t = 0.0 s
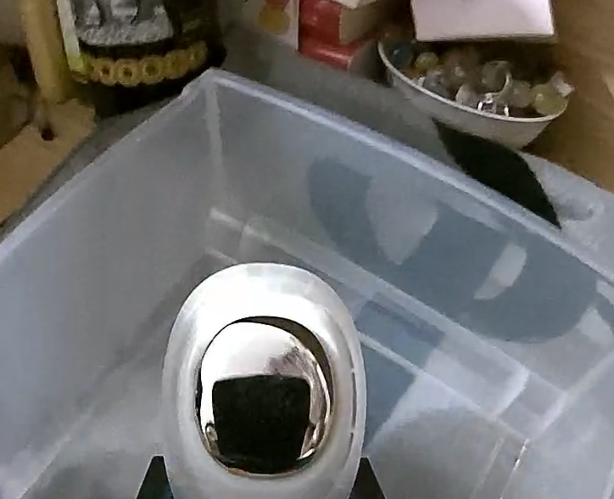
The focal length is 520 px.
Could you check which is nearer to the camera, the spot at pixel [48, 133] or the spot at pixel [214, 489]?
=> The spot at pixel [214, 489].
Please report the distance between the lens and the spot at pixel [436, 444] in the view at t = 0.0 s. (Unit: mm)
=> 172 mm.
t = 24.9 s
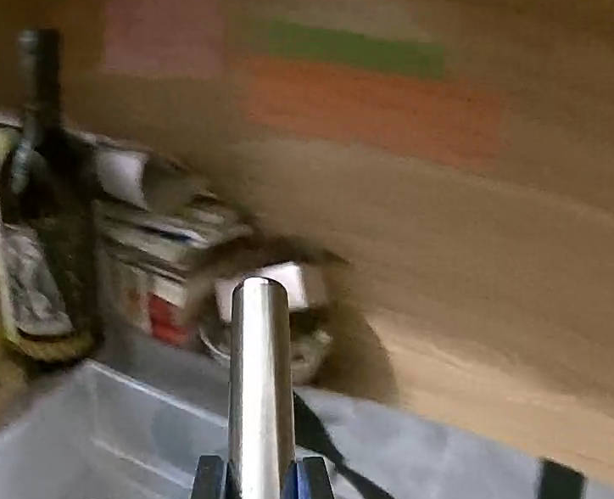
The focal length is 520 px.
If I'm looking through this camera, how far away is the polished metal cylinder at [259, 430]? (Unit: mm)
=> 117 mm.
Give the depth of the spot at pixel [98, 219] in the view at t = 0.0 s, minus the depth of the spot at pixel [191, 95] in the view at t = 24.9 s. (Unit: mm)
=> -324 mm.
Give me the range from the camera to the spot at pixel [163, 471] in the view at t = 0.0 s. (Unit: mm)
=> 103 mm.
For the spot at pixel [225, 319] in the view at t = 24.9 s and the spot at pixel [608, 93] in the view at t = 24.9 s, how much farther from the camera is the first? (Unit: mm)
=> 92 mm.
